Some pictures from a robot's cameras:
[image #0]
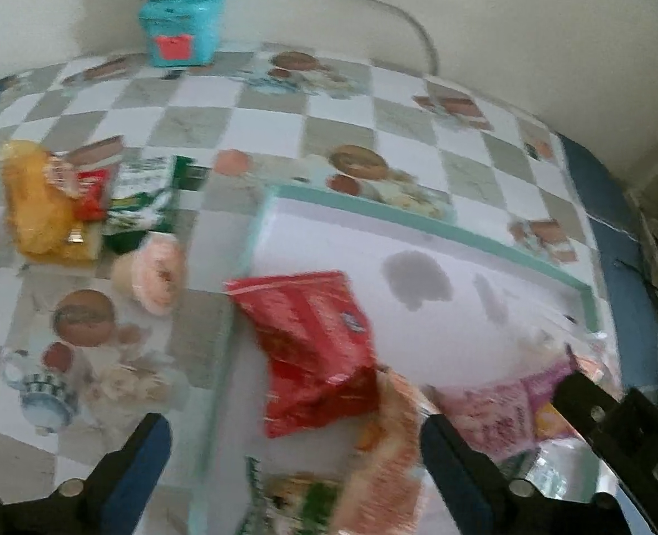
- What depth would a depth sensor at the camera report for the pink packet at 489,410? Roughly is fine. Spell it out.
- Seventeen centimetres
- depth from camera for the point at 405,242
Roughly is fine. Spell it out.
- Twenty-five centimetres
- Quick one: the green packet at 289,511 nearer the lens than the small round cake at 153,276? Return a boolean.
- True
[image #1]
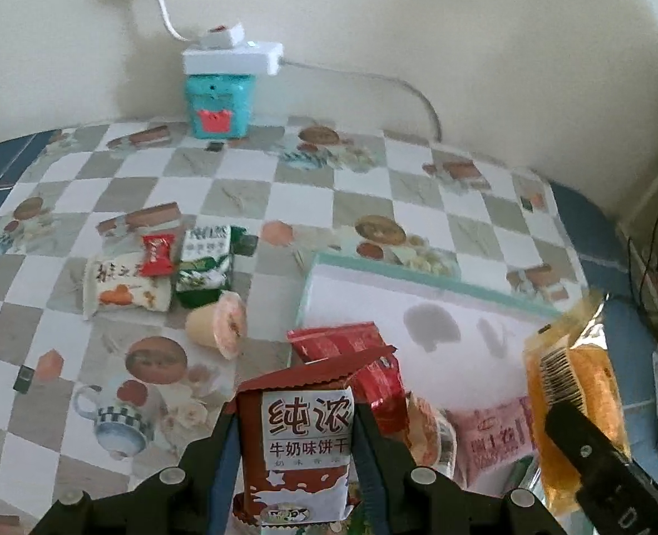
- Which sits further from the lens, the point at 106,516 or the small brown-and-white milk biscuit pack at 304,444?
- The small brown-and-white milk biscuit pack at 304,444
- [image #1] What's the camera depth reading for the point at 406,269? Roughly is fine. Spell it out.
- Twenty-eight centimetres
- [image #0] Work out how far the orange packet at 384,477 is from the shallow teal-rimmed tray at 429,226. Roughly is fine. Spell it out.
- Seventeen centimetres
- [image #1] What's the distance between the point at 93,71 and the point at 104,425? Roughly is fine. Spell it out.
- Forty-eight centimetres
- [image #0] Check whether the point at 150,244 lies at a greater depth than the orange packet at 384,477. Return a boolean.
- True
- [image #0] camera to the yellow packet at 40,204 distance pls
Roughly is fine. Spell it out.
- Fifteen centimetres
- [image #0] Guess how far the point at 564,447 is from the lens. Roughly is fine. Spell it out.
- Twenty centimetres
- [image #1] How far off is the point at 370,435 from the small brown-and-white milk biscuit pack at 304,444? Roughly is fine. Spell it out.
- Three centimetres
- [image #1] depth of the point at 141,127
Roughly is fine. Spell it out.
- Forty-one centimetres
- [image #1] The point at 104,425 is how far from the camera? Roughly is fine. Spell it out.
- Twenty centimetres
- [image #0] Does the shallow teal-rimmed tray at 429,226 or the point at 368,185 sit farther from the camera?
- The point at 368,185
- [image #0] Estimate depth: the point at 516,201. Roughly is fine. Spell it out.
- Thirty-one centimetres
